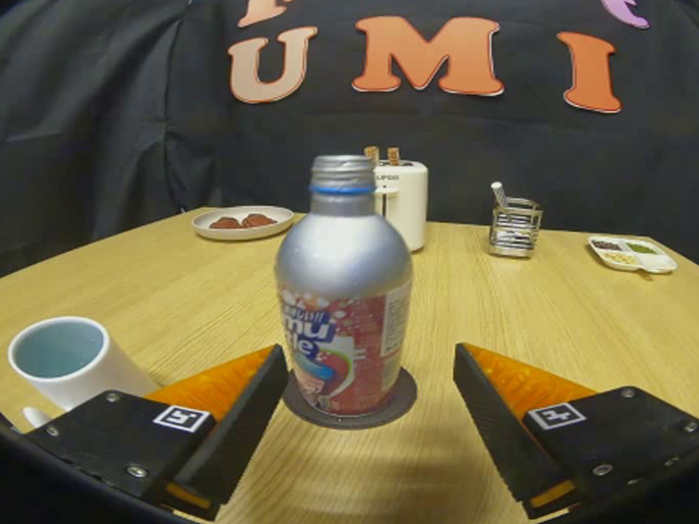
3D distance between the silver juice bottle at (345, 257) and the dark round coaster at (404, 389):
6.5 inches
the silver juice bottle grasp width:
2.8 inches
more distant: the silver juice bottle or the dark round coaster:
the dark round coaster
